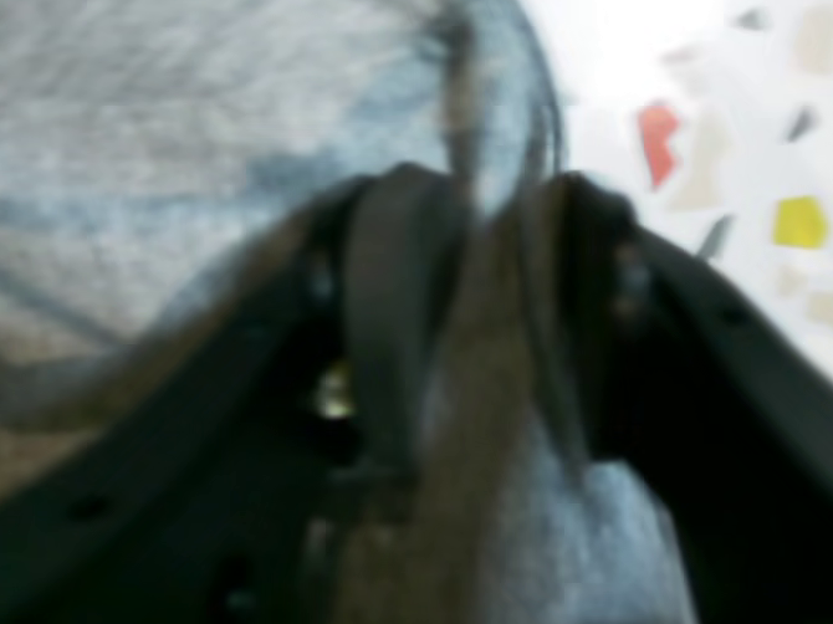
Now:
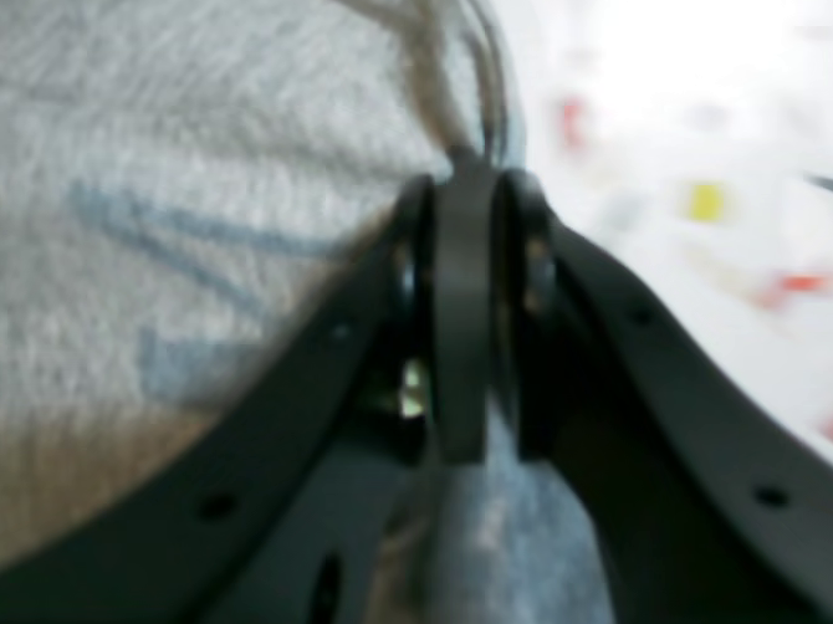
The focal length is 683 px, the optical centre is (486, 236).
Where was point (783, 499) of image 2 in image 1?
on the gripper
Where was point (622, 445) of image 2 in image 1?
on the gripper
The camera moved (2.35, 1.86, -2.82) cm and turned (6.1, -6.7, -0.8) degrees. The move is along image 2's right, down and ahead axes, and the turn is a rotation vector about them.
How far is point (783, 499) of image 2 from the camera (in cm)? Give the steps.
Match in image 1: it moves with the camera, so can't triangulate
Depth ≈ 5.8 cm
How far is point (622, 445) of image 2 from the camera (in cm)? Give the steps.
Match in image 1: it moves with the camera, so can't triangulate
Depth ≈ 7.4 cm
